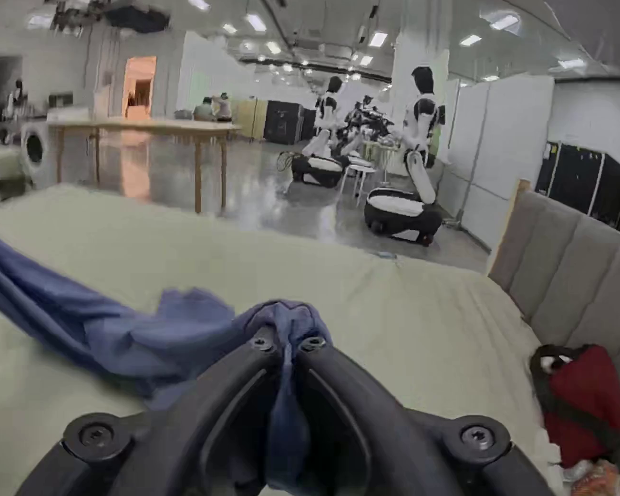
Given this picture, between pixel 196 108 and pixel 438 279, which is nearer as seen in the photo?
pixel 438 279

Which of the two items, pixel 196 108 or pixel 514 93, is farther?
pixel 196 108

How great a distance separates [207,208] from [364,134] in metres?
3.17

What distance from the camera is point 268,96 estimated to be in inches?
281.06

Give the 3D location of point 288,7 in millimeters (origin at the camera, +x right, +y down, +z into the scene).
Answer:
(-557, -7801, 6444)

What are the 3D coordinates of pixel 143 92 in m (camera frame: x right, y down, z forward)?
(-4.629, -4.246, 5.695)

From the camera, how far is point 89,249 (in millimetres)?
588

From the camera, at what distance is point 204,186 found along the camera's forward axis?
9.819 feet

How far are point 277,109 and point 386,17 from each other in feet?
13.48

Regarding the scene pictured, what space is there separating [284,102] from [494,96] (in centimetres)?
624.8

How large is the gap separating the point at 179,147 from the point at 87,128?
4.31 metres

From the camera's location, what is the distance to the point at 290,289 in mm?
660

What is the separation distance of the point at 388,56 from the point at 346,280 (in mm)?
8592

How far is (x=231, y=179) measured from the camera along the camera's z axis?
340.2cm

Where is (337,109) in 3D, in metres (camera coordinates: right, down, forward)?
(0.390, -1.809, 3.248)

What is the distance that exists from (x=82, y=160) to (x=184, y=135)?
170.4cm

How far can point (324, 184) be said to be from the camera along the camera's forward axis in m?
3.65

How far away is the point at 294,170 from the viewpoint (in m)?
3.61

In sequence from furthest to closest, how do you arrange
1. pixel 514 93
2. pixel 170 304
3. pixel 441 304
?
pixel 514 93 > pixel 441 304 > pixel 170 304

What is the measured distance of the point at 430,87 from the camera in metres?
1.91

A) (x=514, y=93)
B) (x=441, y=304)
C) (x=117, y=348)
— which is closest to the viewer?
(x=117, y=348)

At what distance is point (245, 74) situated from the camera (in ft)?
23.69
